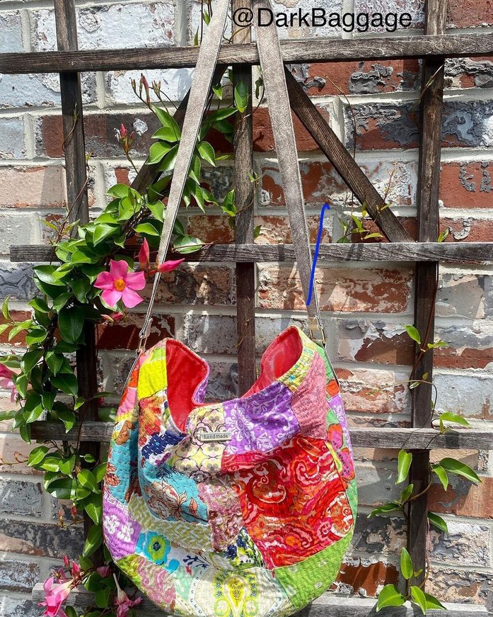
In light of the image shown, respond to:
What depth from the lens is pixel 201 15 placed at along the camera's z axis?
2.79 ft

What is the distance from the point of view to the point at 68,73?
0.85 meters

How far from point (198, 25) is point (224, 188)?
26cm

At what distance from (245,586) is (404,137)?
0.70 meters

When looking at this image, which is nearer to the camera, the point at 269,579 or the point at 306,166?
the point at 269,579

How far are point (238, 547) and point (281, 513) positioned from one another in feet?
0.24

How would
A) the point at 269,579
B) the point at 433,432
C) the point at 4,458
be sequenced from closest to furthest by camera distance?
the point at 269,579, the point at 433,432, the point at 4,458

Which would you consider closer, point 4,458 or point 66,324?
point 66,324

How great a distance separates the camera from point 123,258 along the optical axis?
2.76 feet

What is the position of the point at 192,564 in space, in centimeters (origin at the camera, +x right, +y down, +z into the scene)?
(-7, 35, 73)

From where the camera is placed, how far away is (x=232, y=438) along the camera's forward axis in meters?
0.70

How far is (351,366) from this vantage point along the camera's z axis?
0.90 metres

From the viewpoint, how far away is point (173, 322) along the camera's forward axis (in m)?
0.93

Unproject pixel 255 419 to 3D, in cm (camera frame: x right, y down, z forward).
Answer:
(1, 15, 70)

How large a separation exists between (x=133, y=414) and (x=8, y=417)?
0.31m

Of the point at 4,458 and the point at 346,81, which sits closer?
the point at 346,81

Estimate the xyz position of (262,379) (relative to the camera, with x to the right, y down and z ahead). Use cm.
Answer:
(2, 10, 78)

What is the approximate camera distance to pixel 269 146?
2.85 ft

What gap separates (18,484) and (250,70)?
0.87 metres

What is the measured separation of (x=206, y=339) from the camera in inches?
36.4

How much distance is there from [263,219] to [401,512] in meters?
0.55

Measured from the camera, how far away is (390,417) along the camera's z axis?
895 mm

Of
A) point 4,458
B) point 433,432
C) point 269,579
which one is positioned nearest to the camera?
point 269,579
